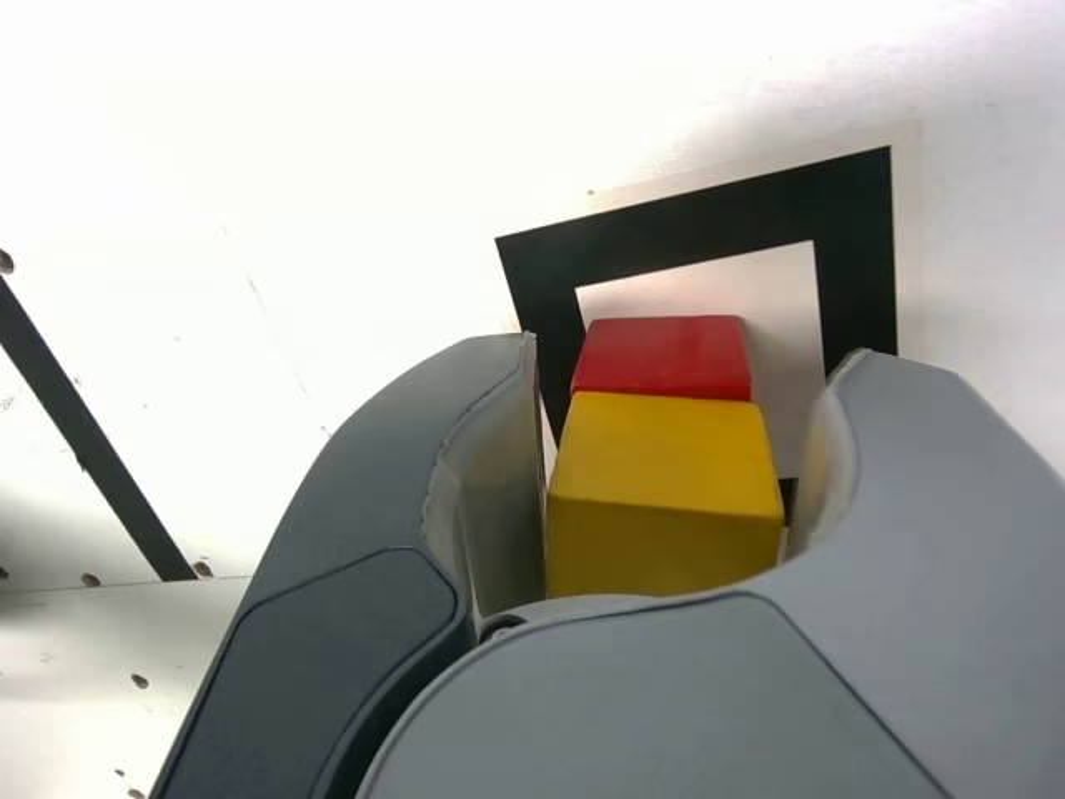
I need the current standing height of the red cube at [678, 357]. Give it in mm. It stands 41 mm high.
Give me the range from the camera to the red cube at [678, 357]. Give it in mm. 154 mm from the camera.
